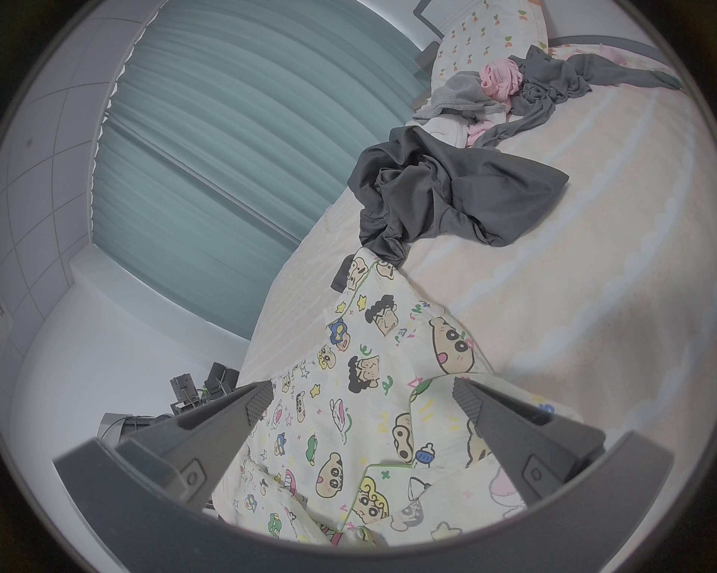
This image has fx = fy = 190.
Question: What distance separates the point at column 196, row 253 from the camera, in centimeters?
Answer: Depth: 148.3 centimeters.

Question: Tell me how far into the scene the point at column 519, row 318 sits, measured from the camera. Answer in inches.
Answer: 4.8 inches from the camera.

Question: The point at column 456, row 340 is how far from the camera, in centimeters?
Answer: Estimated at 14.1 centimeters.

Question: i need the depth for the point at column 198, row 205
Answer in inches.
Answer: 48.4 inches.

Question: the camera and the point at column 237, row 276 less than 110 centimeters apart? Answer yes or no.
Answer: No

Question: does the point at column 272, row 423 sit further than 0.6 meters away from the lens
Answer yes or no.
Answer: No

